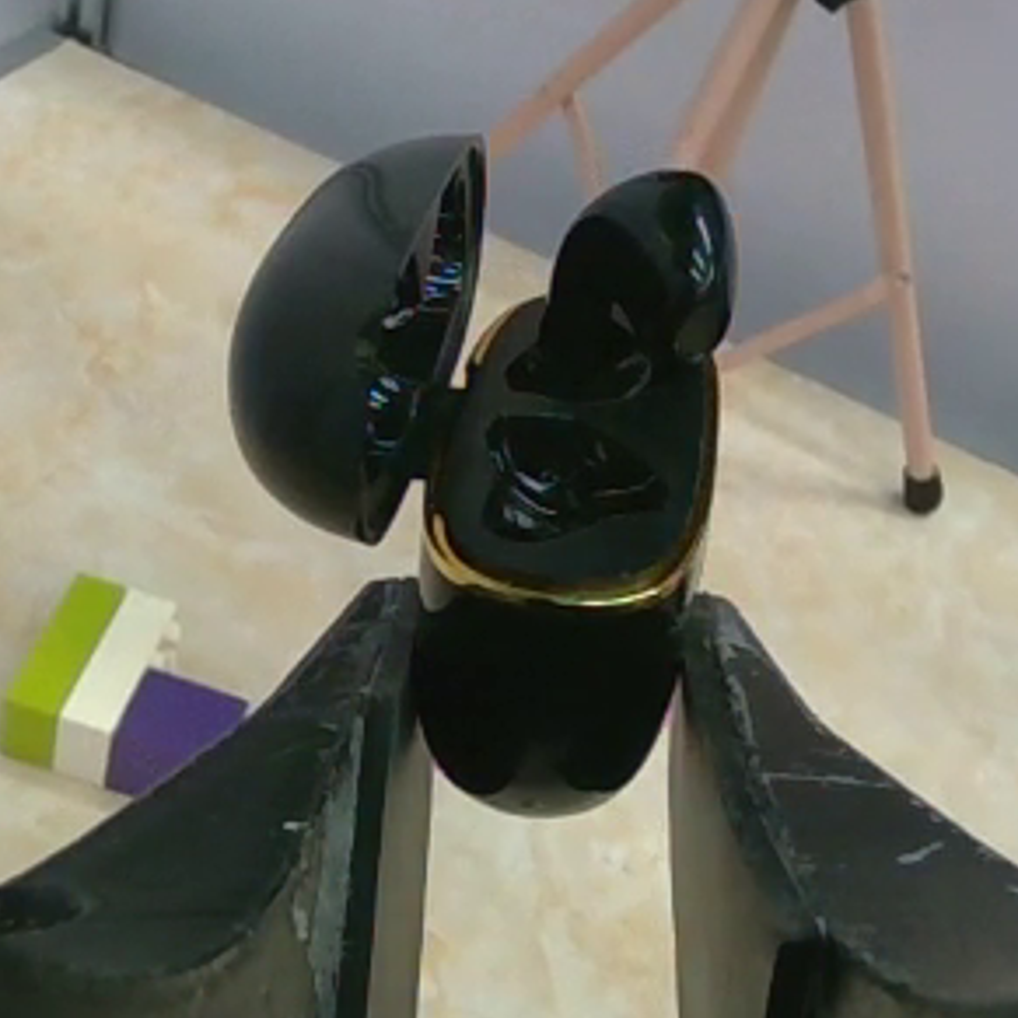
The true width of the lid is 1.8 centimetres.
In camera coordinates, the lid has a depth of 11.2 centimetres.
